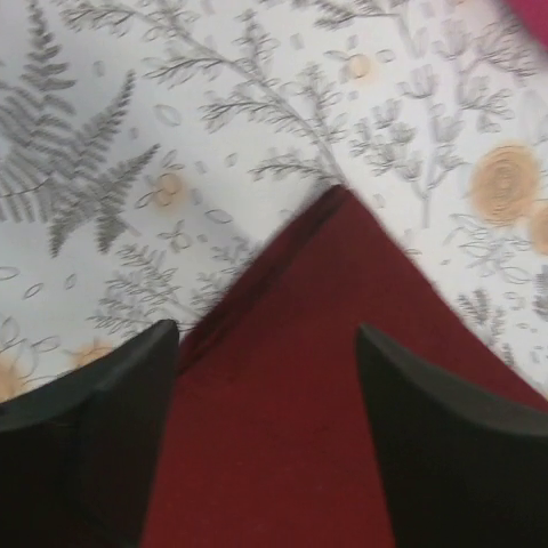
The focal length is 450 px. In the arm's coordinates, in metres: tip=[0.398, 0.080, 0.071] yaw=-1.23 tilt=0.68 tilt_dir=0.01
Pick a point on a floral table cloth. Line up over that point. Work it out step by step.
Floral table cloth: pixel (112, 151)
Where the gripper would land: (232, 289)
Gap right in the picture ≈ -0.047 m
Gap up in the picture ≈ 0.059 m
Picture right, in the arm's axes = (cos(yaw), sin(yaw)) = (cos(-1.23), sin(-1.23)) = (0.334, -0.942)
Picture up, in the arm's axes = (-sin(yaw), cos(yaw)) = (0.942, 0.334)
Move = gap right × picture right + gap up × picture up = -0.047 × (0.334, -0.942) + 0.059 × (0.942, 0.334) = (0.040, 0.064) m
Goal = tip + move = (0.398, 0.080) + (0.040, 0.064) = (0.438, 0.144) m
Length of the move = √(0.040² + 0.064²) = 0.075 m
Lined up before moving (within 0.02 m)? 0.075 ≥ 0.02, so no
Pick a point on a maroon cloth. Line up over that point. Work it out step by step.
Maroon cloth: pixel (267, 462)
Where the gripper would land: (232, 289)
Gap right in the picture ≈ 0.017 m
Gap up in the picture ≈ -0.094 m
Picture right, in the arm's axes = (cos(yaw), sin(yaw)) = (cos(-1.23), sin(-1.23)) = (0.334, -0.942)
Picture up, in the arm's axes = (-sin(yaw), cos(yaw)) = (0.942, 0.334)
Move = gap right × picture right + gap up × picture up = 0.017 × (0.334, -0.942) + (-0.094) × (0.942, 0.334) = (-0.083, -0.047) m
Goal = tip + move = (0.398, 0.080) + (-0.083, -0.047) = (0.315, 0.033) m
Length of the move = √((-0.083)² + (-0.047)²) = 0.095 m
Lined up before moving (within 0.02 m)? 0.095 ≥ 0.02, so no
